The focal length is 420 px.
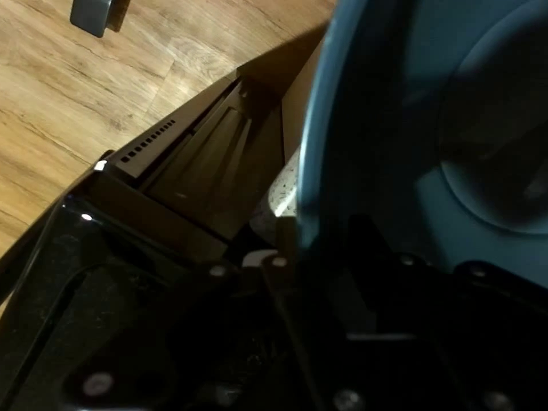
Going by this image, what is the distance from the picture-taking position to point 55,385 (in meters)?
0.24

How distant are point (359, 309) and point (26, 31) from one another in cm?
114.6

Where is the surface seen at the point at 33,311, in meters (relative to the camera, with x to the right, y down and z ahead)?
(-0.131, 0.058, 0.221)

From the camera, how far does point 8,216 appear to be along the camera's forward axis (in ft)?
3.90

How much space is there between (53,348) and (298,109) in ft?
1.57

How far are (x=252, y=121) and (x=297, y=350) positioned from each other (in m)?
0.53

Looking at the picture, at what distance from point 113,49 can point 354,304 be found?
1042 mm

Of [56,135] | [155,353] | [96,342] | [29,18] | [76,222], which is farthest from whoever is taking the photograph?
[56,135]

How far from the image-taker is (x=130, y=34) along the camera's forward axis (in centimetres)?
100.0

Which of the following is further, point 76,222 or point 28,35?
point 28,35

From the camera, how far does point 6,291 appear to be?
12.29 inches

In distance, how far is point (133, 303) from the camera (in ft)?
0.72

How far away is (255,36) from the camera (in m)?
1.00

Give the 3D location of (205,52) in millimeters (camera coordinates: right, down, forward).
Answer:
(-169, -374, 1017)

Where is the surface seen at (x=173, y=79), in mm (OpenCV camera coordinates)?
(-253, -317, 1043)

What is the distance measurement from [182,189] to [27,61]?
39.44 inches

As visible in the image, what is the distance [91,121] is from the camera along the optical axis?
1.08m

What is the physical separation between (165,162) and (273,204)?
0.274 ft

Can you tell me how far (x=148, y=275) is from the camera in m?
0.21

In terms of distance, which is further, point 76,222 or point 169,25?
point 169,25

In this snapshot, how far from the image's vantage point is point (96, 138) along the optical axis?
1.10 metres

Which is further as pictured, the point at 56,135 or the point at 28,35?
the point at 56,135

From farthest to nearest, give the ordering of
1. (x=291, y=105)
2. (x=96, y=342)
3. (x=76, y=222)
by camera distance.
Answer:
(x=291, y=105) > (x=96, y=342) > (x=76, y=222)
